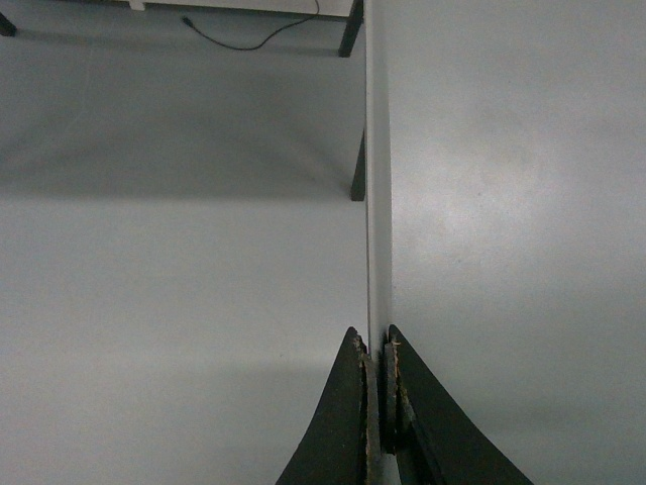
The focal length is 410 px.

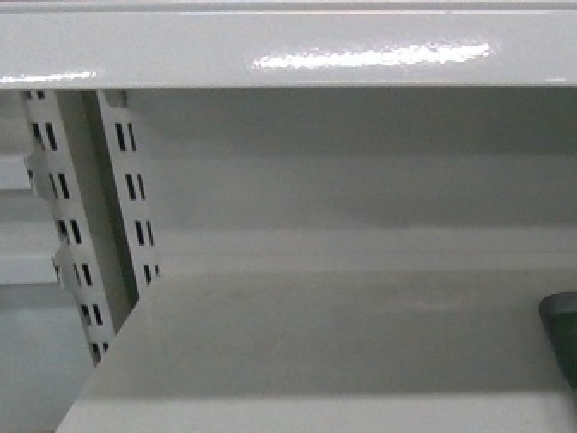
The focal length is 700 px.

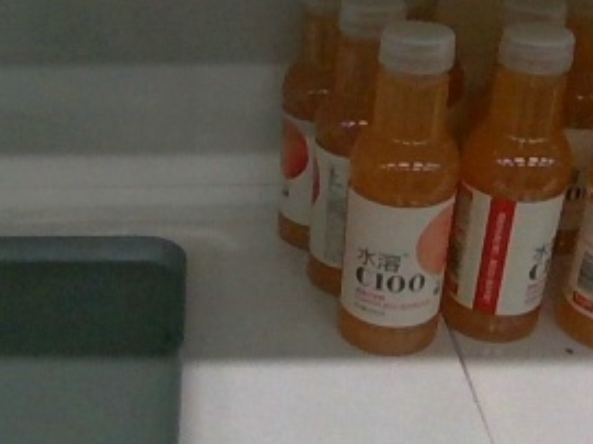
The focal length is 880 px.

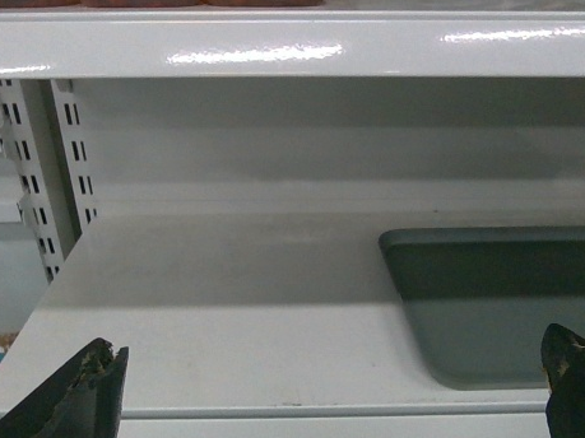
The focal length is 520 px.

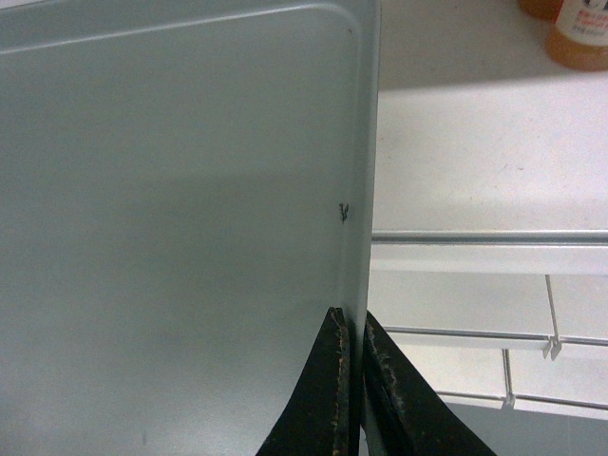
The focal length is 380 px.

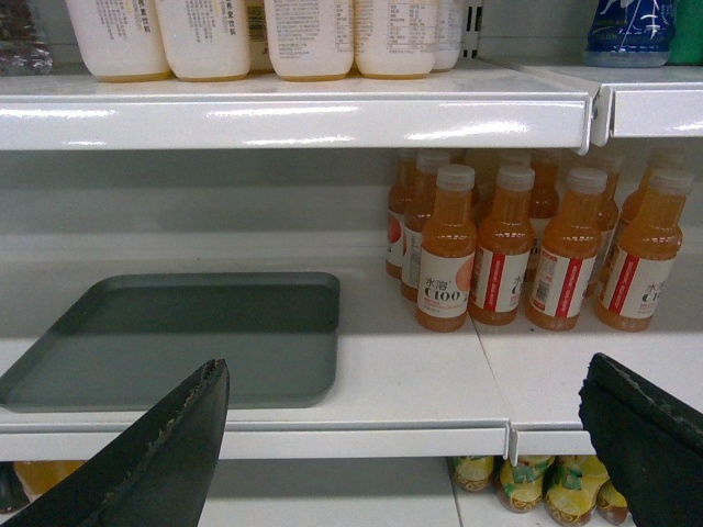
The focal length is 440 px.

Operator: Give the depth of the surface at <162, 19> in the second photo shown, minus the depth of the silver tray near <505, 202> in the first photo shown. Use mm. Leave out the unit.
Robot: 149
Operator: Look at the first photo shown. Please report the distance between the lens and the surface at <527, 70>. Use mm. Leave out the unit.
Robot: 132
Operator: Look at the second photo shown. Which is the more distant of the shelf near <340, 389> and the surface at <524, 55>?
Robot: shelf near <340, 389>
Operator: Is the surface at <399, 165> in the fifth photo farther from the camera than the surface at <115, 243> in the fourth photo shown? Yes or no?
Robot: no
